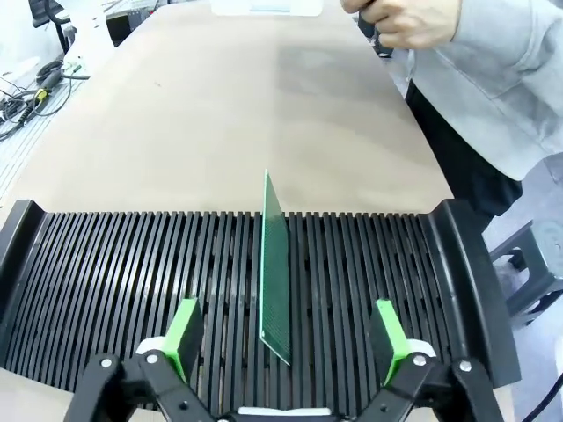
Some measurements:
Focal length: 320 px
Is the spot at (x=266, y=109) further away from the camera than the spot at (x=501, y=68)?
Yes
The black rack near (x=114, y=281) and the spot at (x=494, y=200): which is further from the camera?
The spot at (x=494, y=200)
Estimate how far from the lens the spot at (x=31, y=347) is.
19.6 cm
How much further from the lens than the spot at (x=194, y=222) is the spot at (x=286, y=165)?
7.3 cm
How far into the scene is the spot at (x=205, y=222), counting from the camera?
28.5 cm
